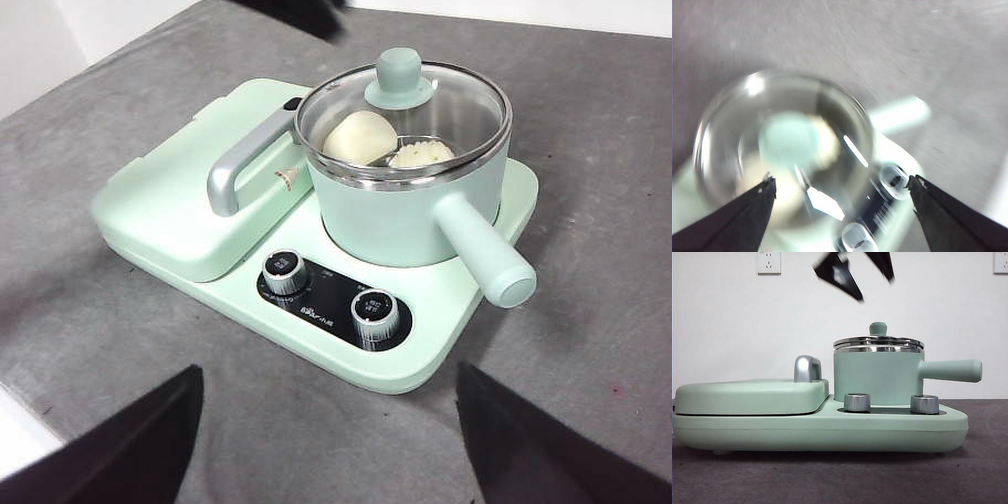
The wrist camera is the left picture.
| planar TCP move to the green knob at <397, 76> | Right 4.8 centimetres, up 6.6 centimetres. |
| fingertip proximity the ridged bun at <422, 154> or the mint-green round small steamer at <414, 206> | The mint-green round small steamer. |
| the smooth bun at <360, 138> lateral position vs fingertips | Right 2.7 centimetres. |
